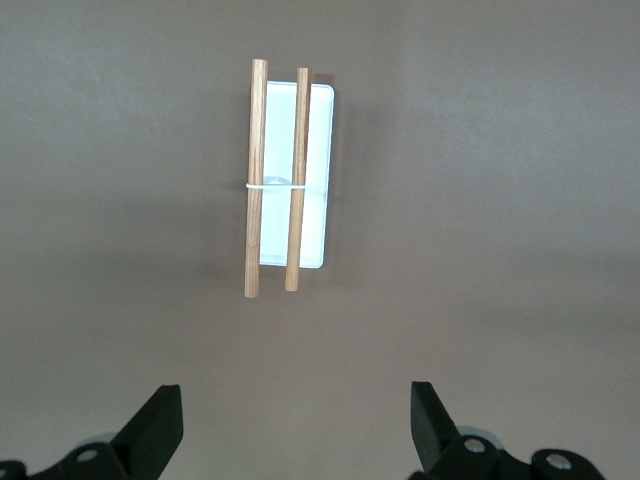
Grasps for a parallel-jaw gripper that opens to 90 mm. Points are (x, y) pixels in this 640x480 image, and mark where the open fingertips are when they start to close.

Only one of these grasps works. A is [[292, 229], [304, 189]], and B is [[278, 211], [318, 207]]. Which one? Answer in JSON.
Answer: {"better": "B", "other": "too_narrow"}

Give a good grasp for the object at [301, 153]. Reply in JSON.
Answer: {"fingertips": [[260, 181], [316, 186]]}

